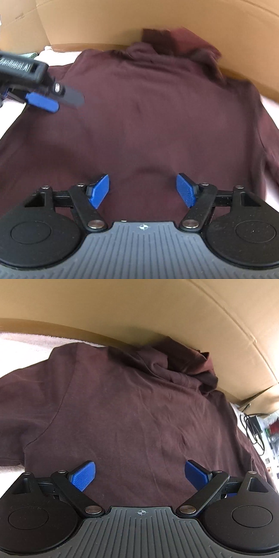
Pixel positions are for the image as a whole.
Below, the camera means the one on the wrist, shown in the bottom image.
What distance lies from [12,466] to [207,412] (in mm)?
308

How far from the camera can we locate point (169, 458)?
0.190 metres

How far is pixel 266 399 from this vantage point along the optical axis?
0.404 meters

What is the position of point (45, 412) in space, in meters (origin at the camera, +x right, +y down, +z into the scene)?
(-0.088, -0.006, 0.133)

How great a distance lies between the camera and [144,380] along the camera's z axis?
223mm

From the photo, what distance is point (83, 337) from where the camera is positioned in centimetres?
21.3

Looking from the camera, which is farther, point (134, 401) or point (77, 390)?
point (134, 401)

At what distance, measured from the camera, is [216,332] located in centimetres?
20.8

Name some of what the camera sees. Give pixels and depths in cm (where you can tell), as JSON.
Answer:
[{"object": "cardboard wall", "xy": [155, 309], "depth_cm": 17.9}, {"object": "white towel-like cover", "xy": [5, 345]}]

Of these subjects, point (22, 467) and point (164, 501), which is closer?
point (22, 467)

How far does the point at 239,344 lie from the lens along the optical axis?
0.223 m

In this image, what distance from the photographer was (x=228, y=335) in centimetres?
20.9

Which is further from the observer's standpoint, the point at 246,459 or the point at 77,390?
the point at 246,459

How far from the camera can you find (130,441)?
0.174 metres

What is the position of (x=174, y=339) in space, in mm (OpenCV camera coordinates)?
(53, -123, 226)

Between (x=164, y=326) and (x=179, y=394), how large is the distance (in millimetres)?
110

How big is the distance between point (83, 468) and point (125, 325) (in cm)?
19.3

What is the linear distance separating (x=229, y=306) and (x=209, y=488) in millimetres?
234
